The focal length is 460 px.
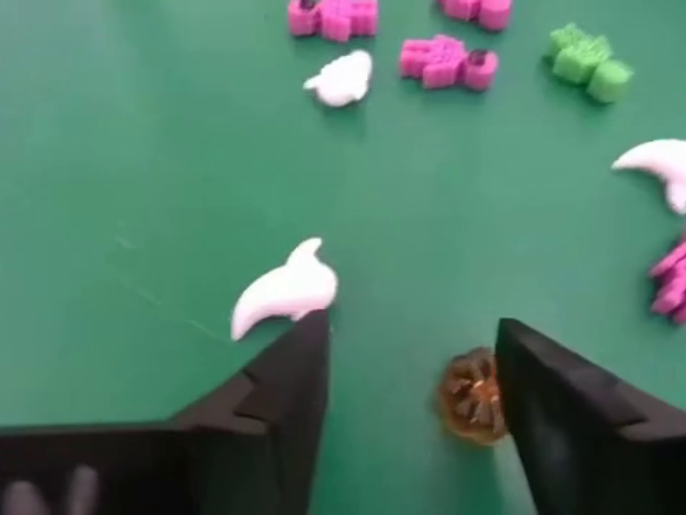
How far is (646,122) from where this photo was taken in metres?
0.166

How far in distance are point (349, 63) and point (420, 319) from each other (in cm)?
9.9

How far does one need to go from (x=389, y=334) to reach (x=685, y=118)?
142 mm

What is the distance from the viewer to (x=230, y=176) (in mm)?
162

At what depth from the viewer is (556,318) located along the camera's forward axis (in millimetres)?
132

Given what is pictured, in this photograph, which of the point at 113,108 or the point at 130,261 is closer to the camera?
the point at 130,261

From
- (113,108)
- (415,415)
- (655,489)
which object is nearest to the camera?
(655,489)

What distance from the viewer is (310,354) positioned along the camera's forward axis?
83mm

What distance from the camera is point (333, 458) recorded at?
118 mm

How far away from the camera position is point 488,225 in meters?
0.148

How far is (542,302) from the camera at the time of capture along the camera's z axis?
135 millimetres

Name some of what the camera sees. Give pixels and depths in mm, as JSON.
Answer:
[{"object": "orange trinket", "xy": [470, 398], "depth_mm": 120}, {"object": "white trinket", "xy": [285, 288], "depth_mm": 133}]

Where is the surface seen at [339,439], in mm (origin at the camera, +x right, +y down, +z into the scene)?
(-1, 47, 120)

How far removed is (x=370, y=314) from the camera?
13.6 centimetres

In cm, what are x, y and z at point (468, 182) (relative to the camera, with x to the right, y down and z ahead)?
(4.3, -2.6, 15.6)

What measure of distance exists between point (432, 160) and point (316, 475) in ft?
0.348

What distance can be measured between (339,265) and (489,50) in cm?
11.4

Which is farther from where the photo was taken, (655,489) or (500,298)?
(500,298)
